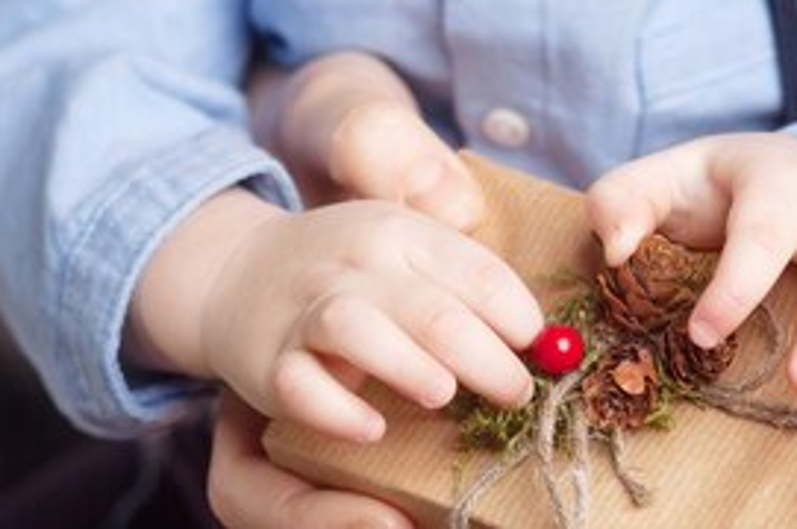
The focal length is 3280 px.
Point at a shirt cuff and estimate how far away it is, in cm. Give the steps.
Pixel: (119, 271)
Opposite edges: (74, 421), (210, 130)
Size in pixels = sqrt((210 - 74)**2 + (421 - 130)**2) = 321 px
Actual size ~ 7.0 cm
Distance = focal length * actual size / size in pixels = 3280 * 7.0 / 321 = 71.5 cm
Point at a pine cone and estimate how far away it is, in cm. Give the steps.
Pixel: (651, 286)
Opposite edges: (604, 315), (701, 254)
Size in pixels = sqrt((701 - 604)**2 + (315 - 254)**2) = 115 px
Actual size ~ 2.2 cm
Distance = focal length * actual size / size in pixels = 3280 * 2.2 / 115 = 62.7 cm
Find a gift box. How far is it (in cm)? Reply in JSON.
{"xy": [713, 492], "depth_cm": 62.5}
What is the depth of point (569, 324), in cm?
64.3
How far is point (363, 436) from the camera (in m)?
0.635
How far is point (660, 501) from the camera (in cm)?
62.5
